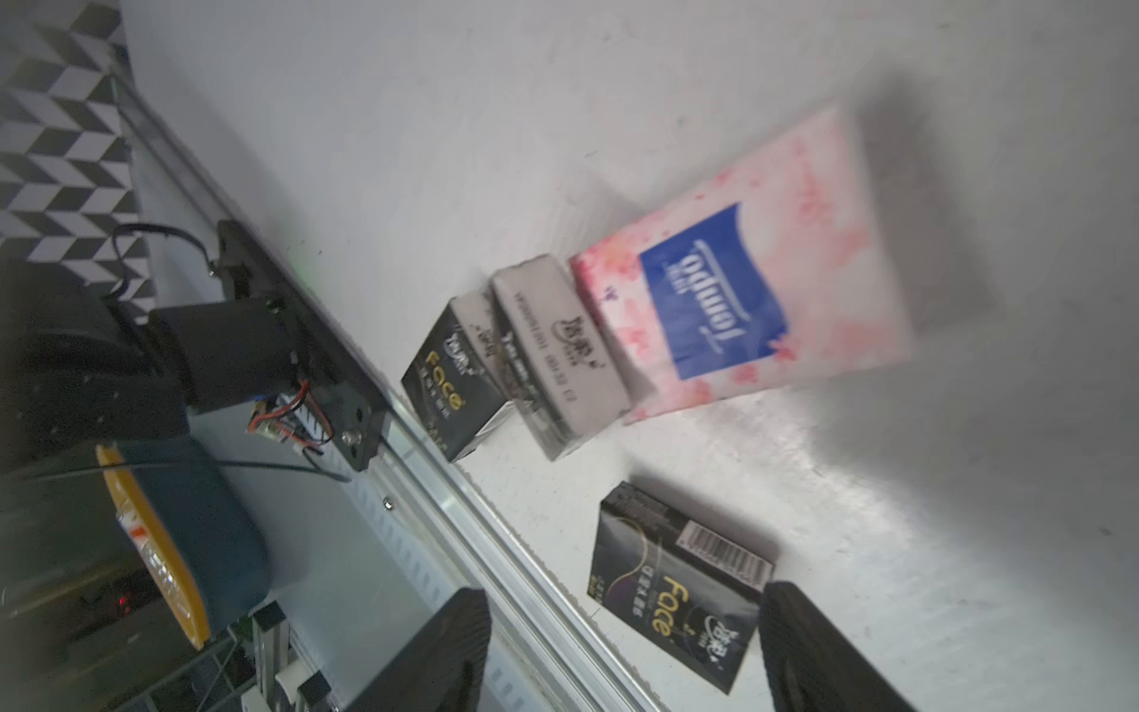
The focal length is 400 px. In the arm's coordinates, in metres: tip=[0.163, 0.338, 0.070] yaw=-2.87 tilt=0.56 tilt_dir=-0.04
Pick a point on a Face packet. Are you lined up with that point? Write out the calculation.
Face packet: at (671, 585)
Where the gripper would land: (687, 479)
Offset right in the picture ≈ 0.003 m
Offset up in the picture ≈ -0.028 m
Picture right, in the arm's axes = (cos(yaw), sin(yaw)) = (cos(-2.87), sin(-2.87)) = (-0.963, -0.268)
Picture up, in the arm's axes = (-sin(yaw), cos(yaw)) = (0.268, -0.963)
Move = offset right × picture right + offset up × picture up = 0.003 × (-0.963, -0.268) + (-0.028) × (0.268, -0.963) = (-0.010, 0.026) m
Target = tip + move = (0.163, 0.338) + (-0.010, 0.026) = (0.153, 0.364) m
Distance to move = √((-0.010)² + 0.026²) = 0.028 m
Lined up (within 0.02 m)? 0.028 ≥ 0.02, so no
